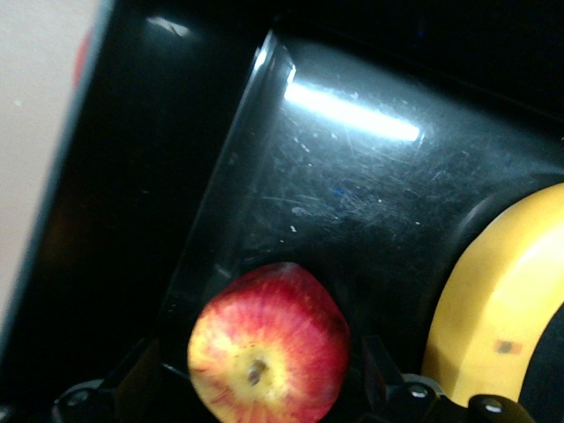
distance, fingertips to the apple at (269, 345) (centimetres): 3.4
